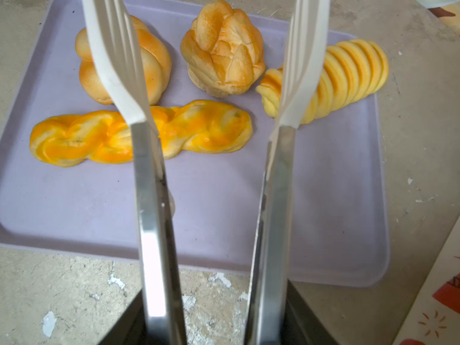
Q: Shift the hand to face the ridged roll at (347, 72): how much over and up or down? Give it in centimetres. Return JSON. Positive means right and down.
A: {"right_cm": 13.2, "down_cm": -7.5}
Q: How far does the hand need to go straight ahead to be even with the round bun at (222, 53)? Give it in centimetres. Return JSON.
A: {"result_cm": 15.9}
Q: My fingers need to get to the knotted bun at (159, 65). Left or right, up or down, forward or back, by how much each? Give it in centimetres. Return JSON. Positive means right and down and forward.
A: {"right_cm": -5.7, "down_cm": -8.0, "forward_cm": 15.1}
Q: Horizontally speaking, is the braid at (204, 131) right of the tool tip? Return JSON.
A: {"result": false}
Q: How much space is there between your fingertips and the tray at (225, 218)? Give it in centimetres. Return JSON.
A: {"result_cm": 10.4}
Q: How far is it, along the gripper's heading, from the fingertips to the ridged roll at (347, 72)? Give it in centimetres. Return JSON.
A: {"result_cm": 16.1}
